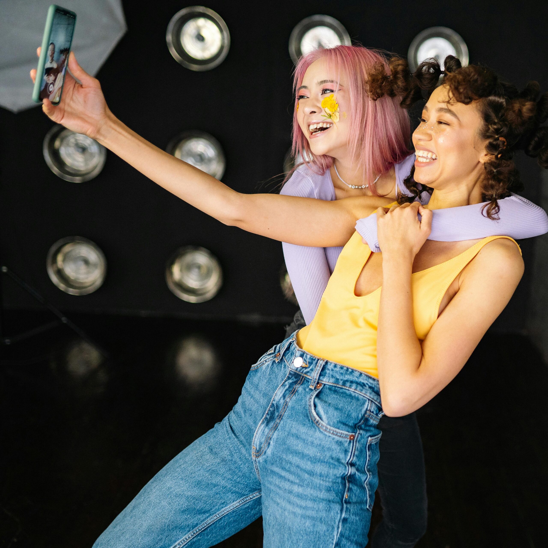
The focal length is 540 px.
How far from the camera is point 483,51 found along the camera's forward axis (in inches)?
138

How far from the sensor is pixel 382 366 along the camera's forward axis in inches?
39.3

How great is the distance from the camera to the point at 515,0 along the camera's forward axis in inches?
135

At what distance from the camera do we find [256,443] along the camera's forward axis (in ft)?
3.52

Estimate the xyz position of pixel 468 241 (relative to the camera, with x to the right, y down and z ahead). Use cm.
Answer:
(40, -7, 109)

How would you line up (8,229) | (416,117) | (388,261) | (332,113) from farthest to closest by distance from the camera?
(8,229) > (416,117) > (332,113) > (388,261)

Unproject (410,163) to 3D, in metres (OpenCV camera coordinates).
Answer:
(0.38, -0.31, 1.50)

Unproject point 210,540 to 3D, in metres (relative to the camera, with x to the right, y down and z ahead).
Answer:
(-0.14, 0.58, 1.16)

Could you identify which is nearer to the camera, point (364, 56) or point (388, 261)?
point (388, 261)

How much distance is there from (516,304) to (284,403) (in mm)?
3334

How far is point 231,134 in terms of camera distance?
12.4ft

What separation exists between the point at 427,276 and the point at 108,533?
846mm

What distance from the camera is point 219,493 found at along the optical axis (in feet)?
3.72

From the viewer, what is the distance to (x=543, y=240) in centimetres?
363

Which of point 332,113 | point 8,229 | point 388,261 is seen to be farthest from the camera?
point 8,229

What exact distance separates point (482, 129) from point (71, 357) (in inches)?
115

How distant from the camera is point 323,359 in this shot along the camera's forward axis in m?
1.08

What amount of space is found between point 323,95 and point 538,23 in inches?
107

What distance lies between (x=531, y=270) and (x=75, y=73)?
3557mm

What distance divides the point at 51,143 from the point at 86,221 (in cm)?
60

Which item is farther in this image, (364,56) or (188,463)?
(364,56)

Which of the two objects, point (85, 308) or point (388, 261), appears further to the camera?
point (85, 308)

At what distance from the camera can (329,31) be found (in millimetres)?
3527
